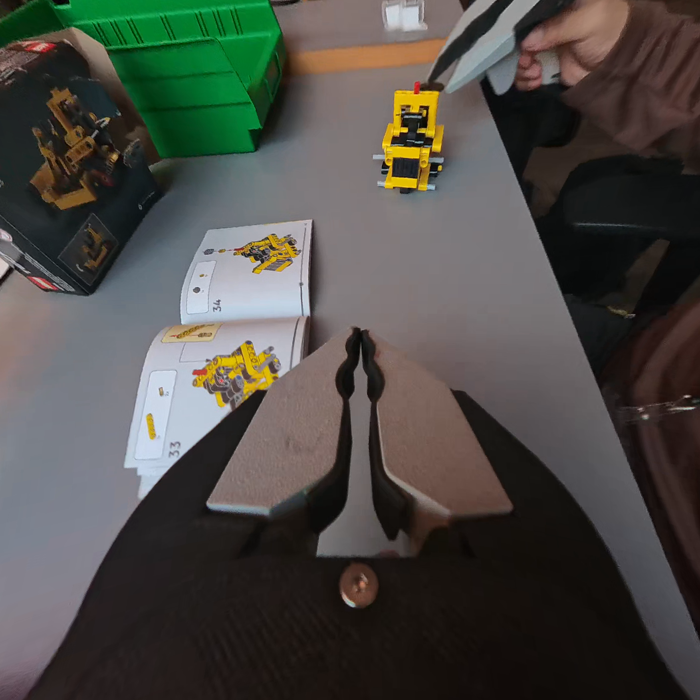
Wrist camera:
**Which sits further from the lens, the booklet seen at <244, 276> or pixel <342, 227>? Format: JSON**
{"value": "pixel <342, 227>"}

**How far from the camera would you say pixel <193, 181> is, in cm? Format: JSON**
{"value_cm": 36.9}

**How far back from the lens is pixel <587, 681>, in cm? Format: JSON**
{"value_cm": 3.8}

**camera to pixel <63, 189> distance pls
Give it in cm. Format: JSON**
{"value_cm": 26.0}

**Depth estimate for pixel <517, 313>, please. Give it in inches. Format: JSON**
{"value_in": 9.2}

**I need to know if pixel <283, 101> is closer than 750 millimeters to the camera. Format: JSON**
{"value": true}

